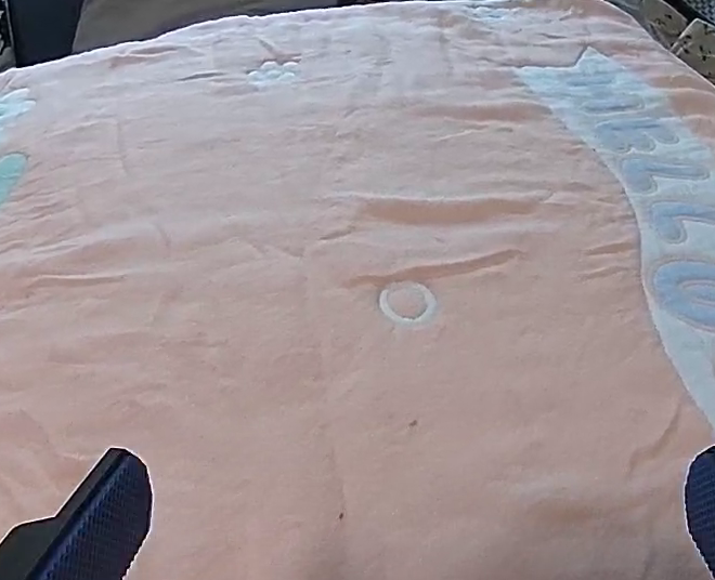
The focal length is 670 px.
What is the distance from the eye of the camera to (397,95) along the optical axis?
17.66 inches

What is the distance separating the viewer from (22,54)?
1.18 meters

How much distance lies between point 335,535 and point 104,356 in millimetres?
138

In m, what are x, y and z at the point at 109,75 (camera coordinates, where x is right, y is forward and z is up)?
(-0.216, 0.528, 0.182)

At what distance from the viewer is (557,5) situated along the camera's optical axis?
0.58m

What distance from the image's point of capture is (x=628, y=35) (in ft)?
1.69

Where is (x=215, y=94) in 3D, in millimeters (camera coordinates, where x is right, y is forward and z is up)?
(-107, 473, 144)

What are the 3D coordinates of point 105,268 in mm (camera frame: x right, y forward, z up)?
(-133, 334, 10)

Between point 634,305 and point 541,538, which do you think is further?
point 634,305

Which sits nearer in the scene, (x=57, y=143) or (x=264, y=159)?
(x=264, y=159)

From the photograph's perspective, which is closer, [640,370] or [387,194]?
[640,370]

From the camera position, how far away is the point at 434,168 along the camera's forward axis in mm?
378

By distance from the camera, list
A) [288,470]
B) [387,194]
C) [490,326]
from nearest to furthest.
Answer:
[288,470] < [490,326] < [387,194]

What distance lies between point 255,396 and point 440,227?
0.13 metres

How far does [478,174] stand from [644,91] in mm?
179

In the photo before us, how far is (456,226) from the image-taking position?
13.27 inches

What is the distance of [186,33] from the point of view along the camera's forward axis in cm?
58.2

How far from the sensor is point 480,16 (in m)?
0.56

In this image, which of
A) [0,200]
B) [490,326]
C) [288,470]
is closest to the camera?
[288,470]

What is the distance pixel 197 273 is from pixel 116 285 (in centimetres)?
4.4

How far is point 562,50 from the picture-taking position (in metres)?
0.50

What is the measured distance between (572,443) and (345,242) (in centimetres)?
15.3
